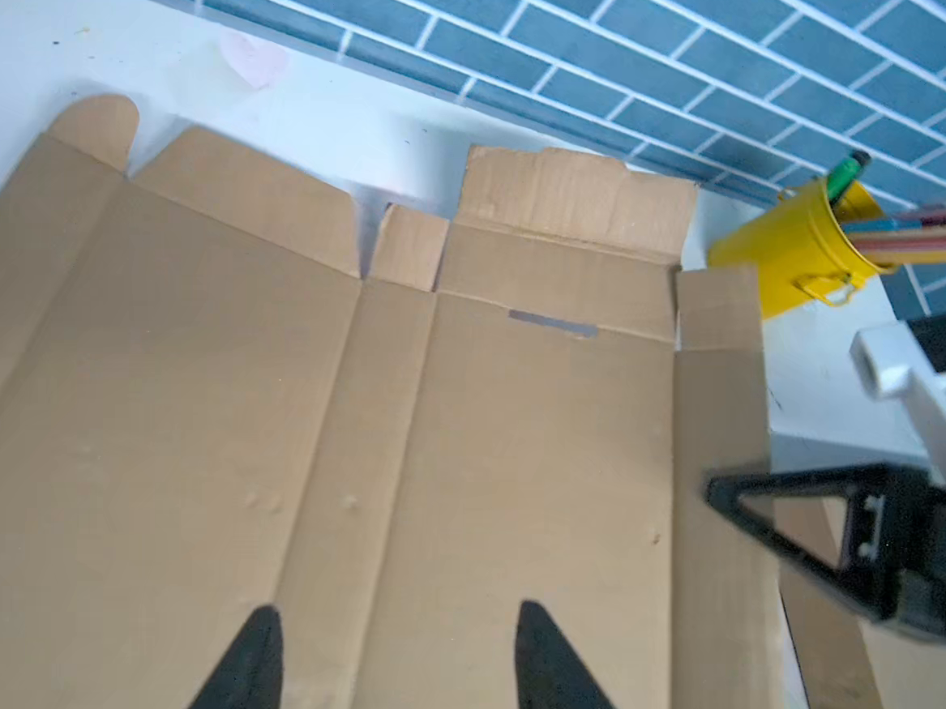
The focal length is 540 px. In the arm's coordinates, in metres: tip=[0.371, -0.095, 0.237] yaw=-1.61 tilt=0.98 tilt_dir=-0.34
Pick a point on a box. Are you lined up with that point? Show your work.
Box: at (168, 428)
Going straight down, the gripper lands at: (211, 612)
Offset right in the image ~ -0.033 m
Offset up in the image ~ 0.085 m
Image right, in the arm's axes = (cos(yaw), sin(yaw)) = (cos(-1.61), sin(-1.61)) = (-0.039, -0.999)
Image up, in the arm's axes = (-sin(yaw), cos(yaw)) = (0.999, -0.039)
Move = offset right * image right + offset up * image up = -0.033 * (-0.039, -0.999) + 0.085 * (0.999, -0.039) = (0.086, 0.030) m
Target = tip + move = (0.371, -0.095) + (0.086, 0.030) = (0.457, -0.065) m
Length of the move = sqrt(0.086**2 + 0.030**2) = 0.091 m
Lined up (within 0.02 m)? 0.091 >= 0.02, so no
